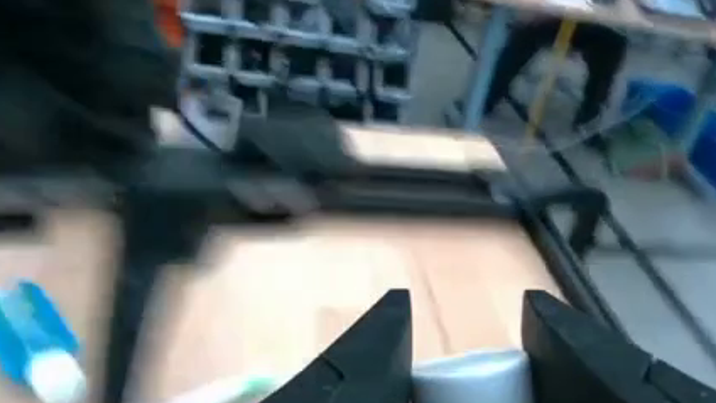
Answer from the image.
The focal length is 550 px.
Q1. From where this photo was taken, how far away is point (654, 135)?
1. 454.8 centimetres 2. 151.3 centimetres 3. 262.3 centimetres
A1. 3.

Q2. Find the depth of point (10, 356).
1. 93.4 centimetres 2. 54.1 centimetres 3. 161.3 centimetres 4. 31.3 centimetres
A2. 4.

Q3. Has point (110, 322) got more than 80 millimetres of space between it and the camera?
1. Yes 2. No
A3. 1.

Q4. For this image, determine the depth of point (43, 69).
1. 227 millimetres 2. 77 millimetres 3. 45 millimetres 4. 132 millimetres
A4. 4.

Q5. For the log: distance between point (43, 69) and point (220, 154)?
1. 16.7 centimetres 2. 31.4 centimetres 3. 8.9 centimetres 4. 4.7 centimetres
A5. 4.

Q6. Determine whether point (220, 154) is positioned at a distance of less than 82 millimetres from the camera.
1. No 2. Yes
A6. 1.

